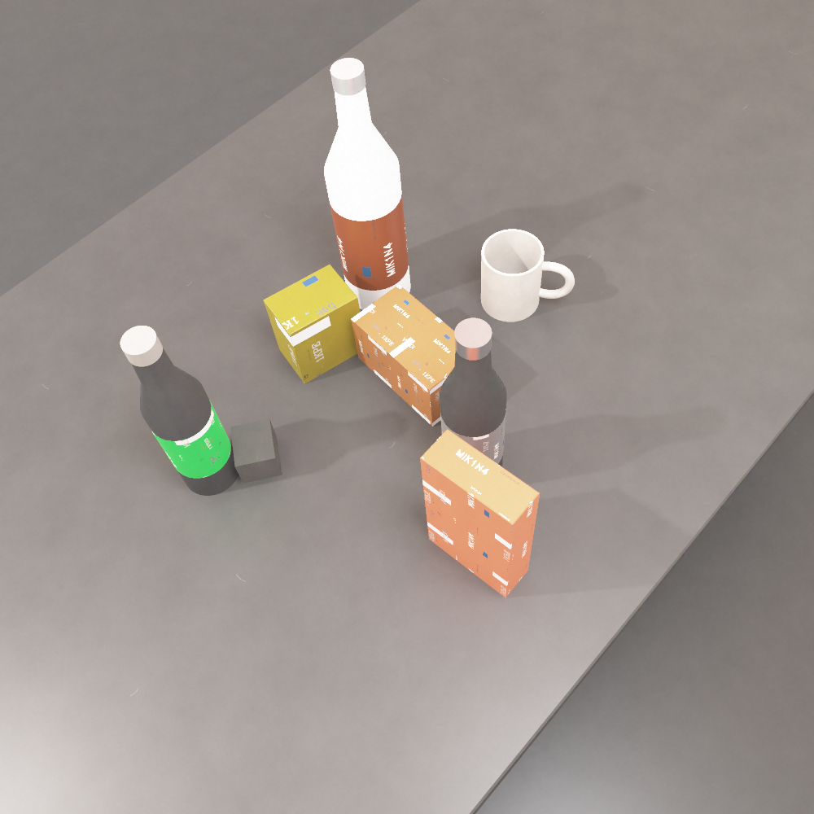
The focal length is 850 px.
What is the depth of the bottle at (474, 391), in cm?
74.5
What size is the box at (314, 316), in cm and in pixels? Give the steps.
Physical size ≈ 10.4 cm
Edges: (296, 282), (339, 363)
Size in the image = √((339 - 296)² + (363 - 282)²) = 92 px
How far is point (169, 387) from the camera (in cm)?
73.4
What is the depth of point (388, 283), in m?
0.948
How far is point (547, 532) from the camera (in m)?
0.829
